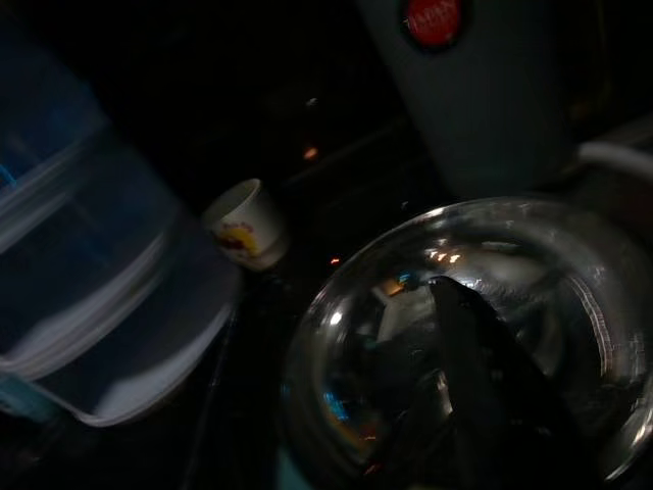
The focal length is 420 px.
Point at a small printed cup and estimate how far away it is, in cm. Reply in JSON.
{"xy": [243, 218], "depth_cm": 44.2}
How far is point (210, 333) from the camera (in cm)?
39.5
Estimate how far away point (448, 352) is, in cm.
8.0
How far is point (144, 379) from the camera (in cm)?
37.1
